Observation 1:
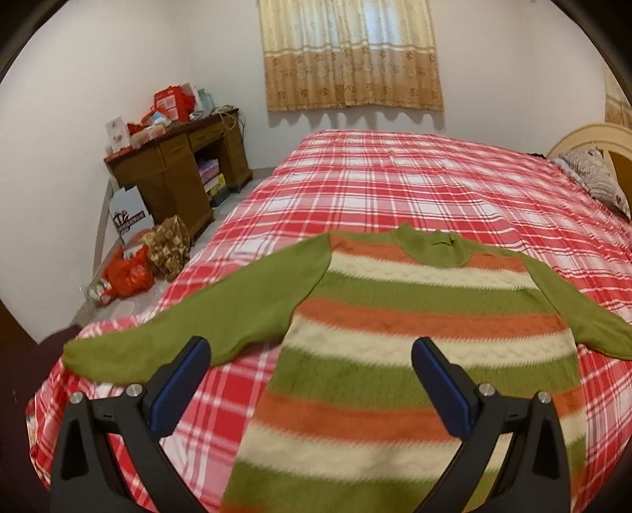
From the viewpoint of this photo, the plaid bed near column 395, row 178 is 58.4 cm away.
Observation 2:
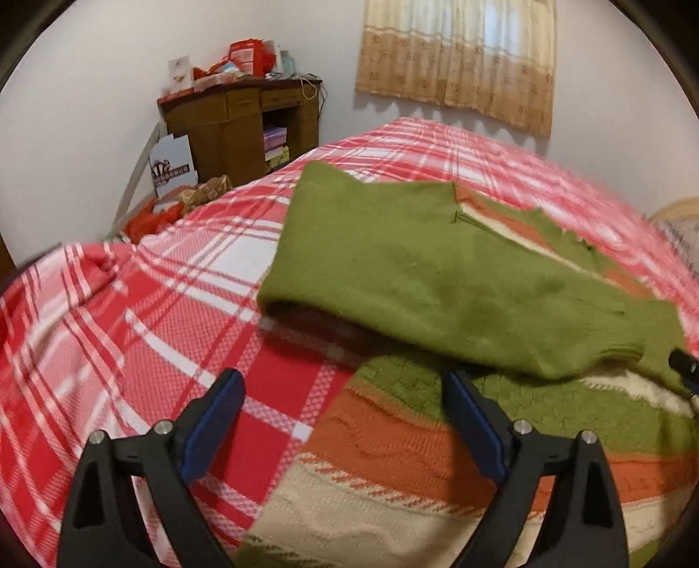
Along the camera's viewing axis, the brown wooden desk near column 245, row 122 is 117.9 cm out.
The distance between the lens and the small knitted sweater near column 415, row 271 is 12.8 cm.
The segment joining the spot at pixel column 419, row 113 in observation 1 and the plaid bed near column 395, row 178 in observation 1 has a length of 165.0 cm.
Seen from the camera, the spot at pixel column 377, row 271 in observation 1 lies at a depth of 31.9 cm.
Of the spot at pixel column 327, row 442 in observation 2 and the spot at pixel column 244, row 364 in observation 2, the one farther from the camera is the spot at pixel column 244, row 364 in observation 2.
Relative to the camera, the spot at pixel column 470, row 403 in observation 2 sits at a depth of 8.2 cm.
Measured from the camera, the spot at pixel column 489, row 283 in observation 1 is 27.8 cm away.
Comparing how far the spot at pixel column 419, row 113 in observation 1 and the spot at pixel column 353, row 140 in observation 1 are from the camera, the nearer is the spot at pixel column 353, row 140 in observation 1.
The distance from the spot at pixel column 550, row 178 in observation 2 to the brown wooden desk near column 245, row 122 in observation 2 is 143.9 cm.
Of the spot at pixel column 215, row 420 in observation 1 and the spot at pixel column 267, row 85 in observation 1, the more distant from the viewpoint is the spot at pixel column 267, row 85 in observation 1.
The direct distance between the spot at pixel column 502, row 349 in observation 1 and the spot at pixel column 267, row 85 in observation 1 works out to 228.8 cm.
